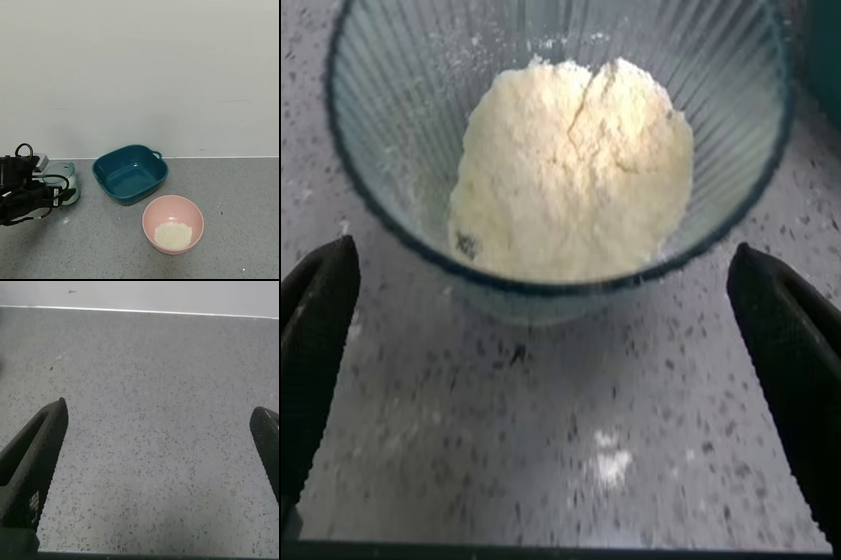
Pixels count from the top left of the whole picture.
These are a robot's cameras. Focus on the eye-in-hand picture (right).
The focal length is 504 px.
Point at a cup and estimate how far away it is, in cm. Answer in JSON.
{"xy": [384, 108], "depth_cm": 10.8}
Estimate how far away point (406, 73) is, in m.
0.113
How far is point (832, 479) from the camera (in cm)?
8.3
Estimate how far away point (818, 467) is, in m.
0.086
